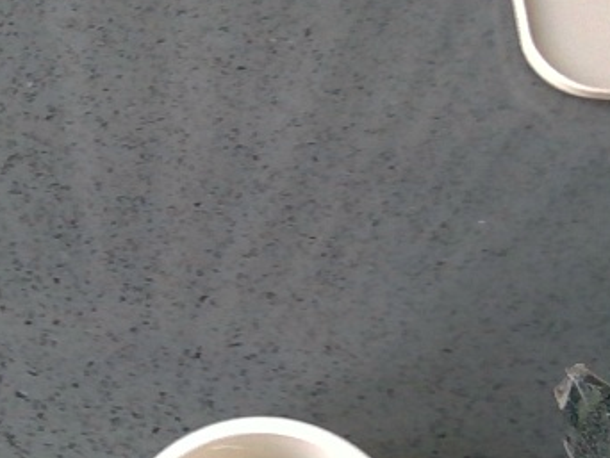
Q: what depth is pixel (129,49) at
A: Close to 35.2 centimetres.
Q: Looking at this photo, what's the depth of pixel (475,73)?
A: Depth: 39.1 centimetres.
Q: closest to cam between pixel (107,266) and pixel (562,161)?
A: Pretty sure it's pixel (107,266).
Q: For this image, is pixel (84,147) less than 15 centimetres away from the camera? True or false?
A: False
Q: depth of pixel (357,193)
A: It's roughly 34.3 centimetres from the lens.
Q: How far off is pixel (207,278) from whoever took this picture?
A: Close to 30.9 centimetres.
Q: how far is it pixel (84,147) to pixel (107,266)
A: Just about 6.1 centimetres.
